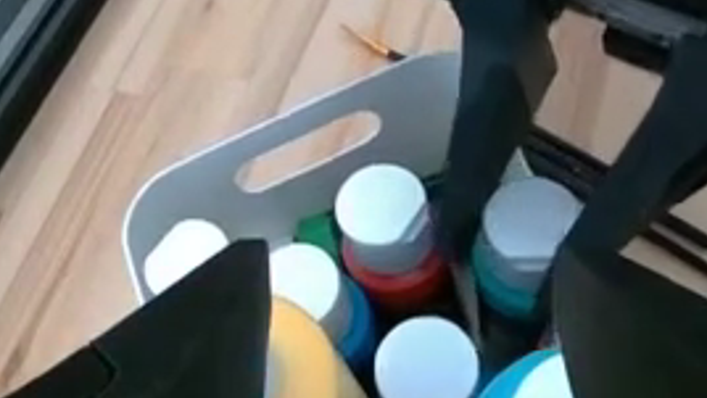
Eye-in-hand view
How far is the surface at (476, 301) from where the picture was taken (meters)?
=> approx. 0.248 m
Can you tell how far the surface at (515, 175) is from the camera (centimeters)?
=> approx. 28.1 cm
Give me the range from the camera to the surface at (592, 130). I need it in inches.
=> approx. 14.4 in
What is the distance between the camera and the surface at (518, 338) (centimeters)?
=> approx. 24.4 cm
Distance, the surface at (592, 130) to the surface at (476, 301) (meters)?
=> approx. 0.147 m
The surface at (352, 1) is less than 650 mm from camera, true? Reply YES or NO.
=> YES
